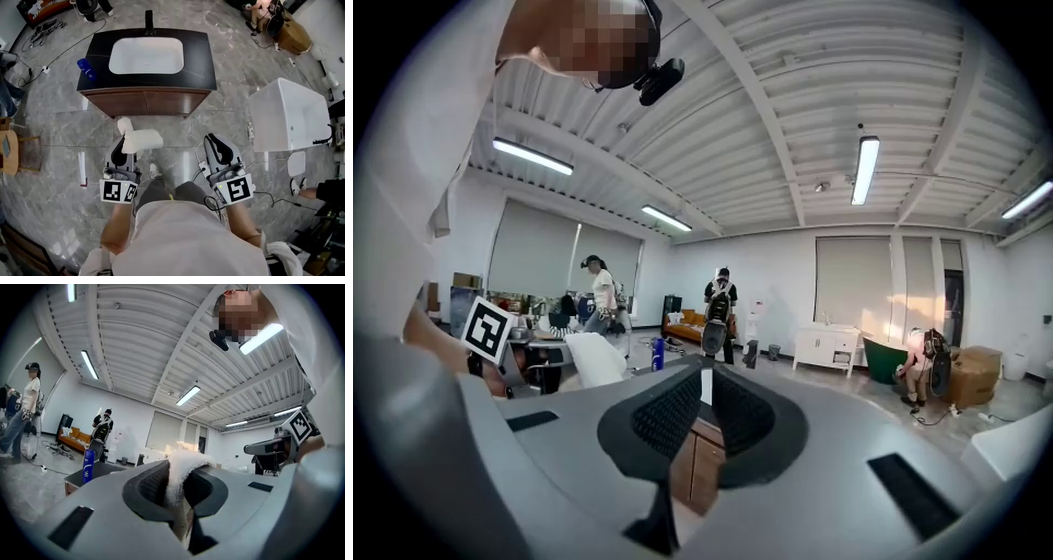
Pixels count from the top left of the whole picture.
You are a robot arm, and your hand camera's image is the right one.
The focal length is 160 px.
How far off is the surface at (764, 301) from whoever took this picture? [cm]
366.1 cm

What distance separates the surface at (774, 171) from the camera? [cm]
200.7 cm

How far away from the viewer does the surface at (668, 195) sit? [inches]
106.7 in

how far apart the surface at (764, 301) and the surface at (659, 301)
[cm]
330.8 cm

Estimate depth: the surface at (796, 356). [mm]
2581 mm

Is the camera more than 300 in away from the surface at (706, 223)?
no

